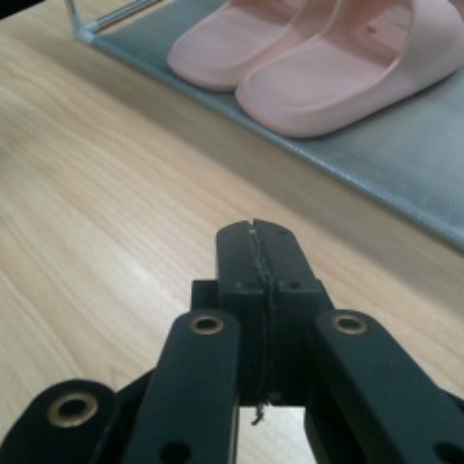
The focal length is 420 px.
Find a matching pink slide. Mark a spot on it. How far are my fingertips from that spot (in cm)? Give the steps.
Where the fingertips would meet: pixel (248, 263), depth: about 11.2 cm
Matching pink slide: pixel (385, 26), depth: about 39.7 cm
Ahead = object depth - fingertip depth = 39.7 - 11.2 = 28.5 cm
Right of the fingertips: about 15.4 cm
Down from the fingertips: about -20.5 cm
Straight-line distance = sqrt(ahead^2 + right^2 + down^2) = sqrt(28.5^2 + 15.4^2 + (-20.5)^2) = 38.3 cm
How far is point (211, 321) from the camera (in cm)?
7.6
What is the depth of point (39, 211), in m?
0.307
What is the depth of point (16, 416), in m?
0.220
